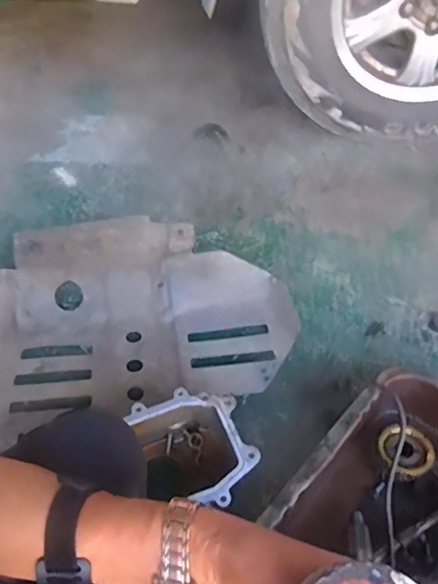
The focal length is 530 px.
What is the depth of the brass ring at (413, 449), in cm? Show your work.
Endpoints: (384, 427), (427, 472)
True size ≈ 9.3 cm
Size in the image = √((427 − 384)² + (472 − 427)²) = 62 px
Depth = focal length × true size / size in the image = 530 × 9.3 / 62 = 79.5 cm
